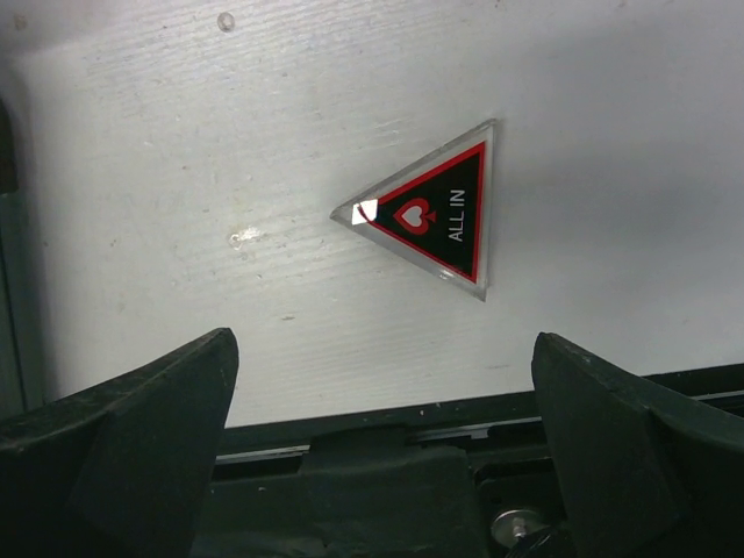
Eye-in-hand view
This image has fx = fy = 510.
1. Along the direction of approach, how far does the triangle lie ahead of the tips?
6.3 cm
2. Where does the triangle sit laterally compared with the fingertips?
right: 1.3 cm
